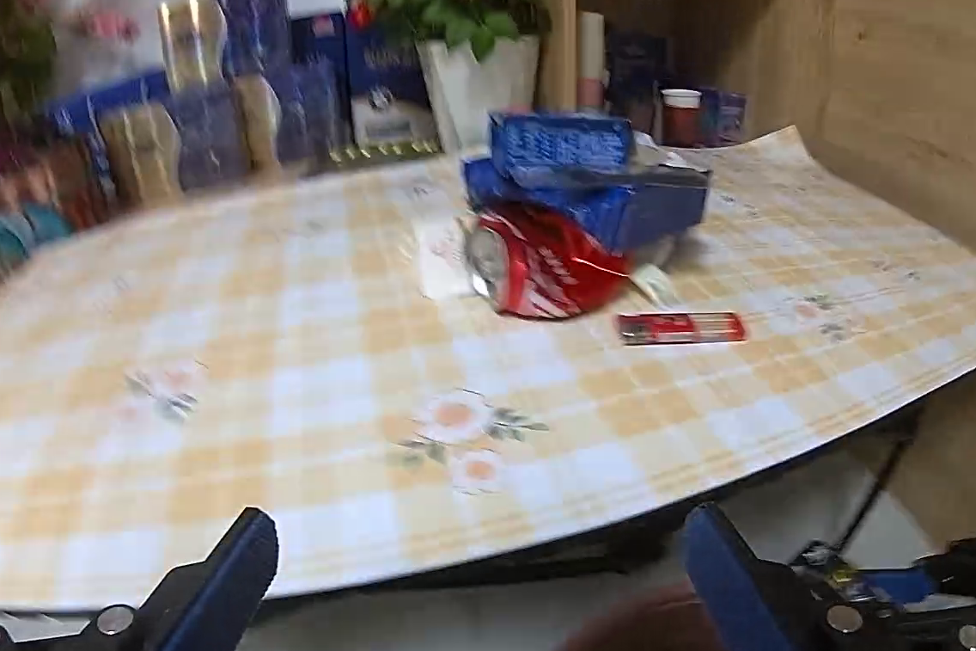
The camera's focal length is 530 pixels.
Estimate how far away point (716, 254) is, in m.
0.408
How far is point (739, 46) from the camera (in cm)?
77.7
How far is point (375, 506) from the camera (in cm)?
20.9
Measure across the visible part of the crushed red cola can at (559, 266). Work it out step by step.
True size ≈ 10.6 cm
Opposite edges: (464, 250), (627, 278)
Size in pixels = √((627 − 464)² + (278 − 250)²) = 165 px
